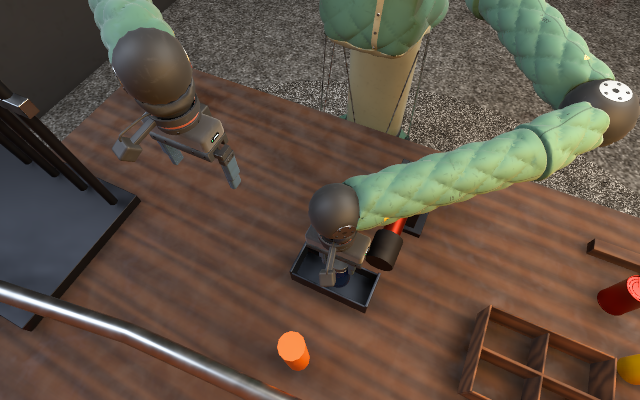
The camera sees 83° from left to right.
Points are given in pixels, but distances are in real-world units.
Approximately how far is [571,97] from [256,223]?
69.6 cm

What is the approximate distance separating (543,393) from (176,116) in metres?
0.814

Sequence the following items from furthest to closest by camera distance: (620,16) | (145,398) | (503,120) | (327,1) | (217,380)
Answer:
(620,16), (503,120), (327,1), (145,398), (217,380)

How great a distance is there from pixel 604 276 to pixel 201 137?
0.896 meters

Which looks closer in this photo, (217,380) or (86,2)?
(217,380)

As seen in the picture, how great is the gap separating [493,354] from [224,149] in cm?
60.5

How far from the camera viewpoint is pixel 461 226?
0.882 meters

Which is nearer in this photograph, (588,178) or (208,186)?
(208,186)

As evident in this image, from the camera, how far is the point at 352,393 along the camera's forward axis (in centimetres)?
70.4

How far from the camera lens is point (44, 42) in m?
2.135

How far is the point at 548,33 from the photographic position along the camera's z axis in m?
0.693

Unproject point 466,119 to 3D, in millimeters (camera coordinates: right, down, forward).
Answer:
(885, -486, 2186)

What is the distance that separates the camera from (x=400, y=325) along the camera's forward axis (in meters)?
0.767

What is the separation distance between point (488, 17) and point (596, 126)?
38.2 cm

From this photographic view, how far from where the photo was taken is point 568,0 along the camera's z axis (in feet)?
9.136

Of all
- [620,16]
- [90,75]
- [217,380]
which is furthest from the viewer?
[620,16]

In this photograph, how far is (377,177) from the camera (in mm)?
548

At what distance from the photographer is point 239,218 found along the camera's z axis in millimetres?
907

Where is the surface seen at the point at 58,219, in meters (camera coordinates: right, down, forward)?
(-0.638, 0.048, 0.883)

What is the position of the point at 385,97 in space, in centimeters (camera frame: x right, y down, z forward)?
(28.8, -45.1, 159.2)

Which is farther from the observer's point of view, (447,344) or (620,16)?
(620,16)

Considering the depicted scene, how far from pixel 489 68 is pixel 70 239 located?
2.514 m

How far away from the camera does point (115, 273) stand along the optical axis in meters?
0.841
